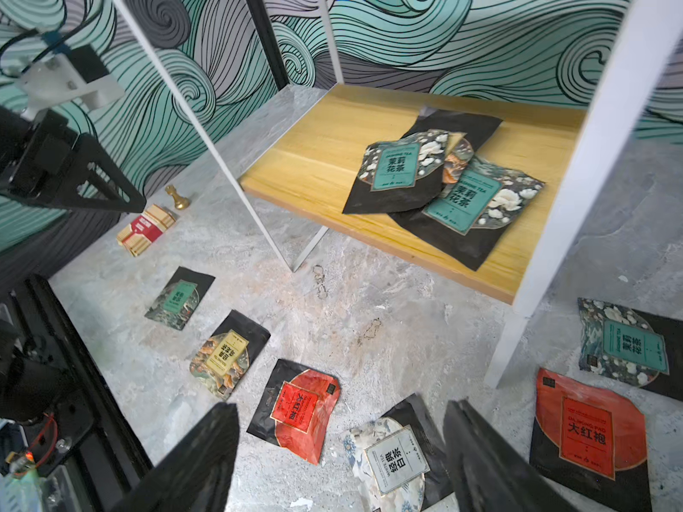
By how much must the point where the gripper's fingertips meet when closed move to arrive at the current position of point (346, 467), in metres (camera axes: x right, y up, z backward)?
(0.006, -0.142, -0.187)

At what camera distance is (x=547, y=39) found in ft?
1.481

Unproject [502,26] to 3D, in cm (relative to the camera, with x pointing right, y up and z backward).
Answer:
(26.2, 35.1, -47.1)

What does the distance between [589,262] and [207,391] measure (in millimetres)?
478

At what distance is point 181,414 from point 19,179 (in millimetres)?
268

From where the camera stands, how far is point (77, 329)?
17.25 inches

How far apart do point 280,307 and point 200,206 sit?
291 millimetres

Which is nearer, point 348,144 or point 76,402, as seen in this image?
point 348,144

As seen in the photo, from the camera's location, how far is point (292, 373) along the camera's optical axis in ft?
1.100

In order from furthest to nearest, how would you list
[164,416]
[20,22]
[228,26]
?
[228,26] → [20,22] → [164,416]

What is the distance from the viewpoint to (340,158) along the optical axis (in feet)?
0.907

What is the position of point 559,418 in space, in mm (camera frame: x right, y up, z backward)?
(196, -137, -266)

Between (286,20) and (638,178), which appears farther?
(286,20)

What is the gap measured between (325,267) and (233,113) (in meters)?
0.585

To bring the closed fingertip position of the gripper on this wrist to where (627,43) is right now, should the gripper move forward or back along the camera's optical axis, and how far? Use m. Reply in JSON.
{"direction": "back", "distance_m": 0.018}

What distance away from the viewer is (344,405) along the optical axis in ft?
1.023

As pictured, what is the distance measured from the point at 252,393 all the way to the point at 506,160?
341mm

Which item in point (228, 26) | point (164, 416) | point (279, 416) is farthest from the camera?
point (228, 26)

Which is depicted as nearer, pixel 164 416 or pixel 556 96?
pixel 164 416

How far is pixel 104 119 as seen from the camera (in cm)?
56.7

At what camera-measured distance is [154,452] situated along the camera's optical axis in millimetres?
322

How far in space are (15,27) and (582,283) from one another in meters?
0.887

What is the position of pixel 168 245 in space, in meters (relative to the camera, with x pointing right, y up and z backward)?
(-0.308, 0.018, -0.504)

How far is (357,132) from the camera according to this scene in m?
0.294

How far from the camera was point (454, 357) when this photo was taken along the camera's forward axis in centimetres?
31.6

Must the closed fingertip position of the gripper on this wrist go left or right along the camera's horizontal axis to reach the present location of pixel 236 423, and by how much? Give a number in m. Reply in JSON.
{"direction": "left", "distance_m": 0.031}

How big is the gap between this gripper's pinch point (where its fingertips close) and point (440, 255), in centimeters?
13.4
